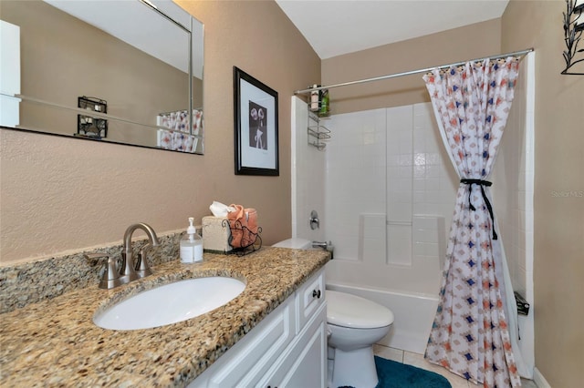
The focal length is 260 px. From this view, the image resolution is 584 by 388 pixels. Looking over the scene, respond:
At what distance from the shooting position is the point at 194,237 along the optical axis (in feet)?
3.18

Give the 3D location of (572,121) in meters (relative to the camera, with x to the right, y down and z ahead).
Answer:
(1.19, -0.31, 1.12)

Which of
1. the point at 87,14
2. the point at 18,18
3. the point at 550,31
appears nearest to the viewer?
the point at 18,18

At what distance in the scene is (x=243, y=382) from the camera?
57cm

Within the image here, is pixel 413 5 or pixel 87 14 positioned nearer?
pixel 87 14

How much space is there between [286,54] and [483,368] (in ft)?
7.61

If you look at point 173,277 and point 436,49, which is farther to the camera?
point 436,49

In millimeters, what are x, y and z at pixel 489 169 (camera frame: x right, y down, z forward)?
(1154, -141, 1538)

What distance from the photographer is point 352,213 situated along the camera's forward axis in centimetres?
254

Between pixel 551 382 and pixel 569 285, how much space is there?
1.85ft

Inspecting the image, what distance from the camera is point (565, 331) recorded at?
1.17 meters

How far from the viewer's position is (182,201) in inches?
41.8

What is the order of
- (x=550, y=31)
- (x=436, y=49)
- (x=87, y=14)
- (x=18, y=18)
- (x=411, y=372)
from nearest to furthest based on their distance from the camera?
(x=18, y=18) < (x=87, y=14) < (x=550, y=31) < (x=411, y=372) < (x=436, y=49)

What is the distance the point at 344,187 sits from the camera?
257 cm

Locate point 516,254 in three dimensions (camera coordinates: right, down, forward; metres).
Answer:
(1.37, 0.37, 1.61)

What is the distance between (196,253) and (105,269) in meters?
0.27

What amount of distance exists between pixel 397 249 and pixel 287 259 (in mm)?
1708

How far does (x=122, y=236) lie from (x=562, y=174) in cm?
182

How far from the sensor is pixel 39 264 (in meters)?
0.63

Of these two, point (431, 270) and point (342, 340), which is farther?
point (431, 270)

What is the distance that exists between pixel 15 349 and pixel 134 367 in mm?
232

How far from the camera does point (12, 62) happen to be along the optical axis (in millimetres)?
619

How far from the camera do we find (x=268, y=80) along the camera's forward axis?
5.49 feet
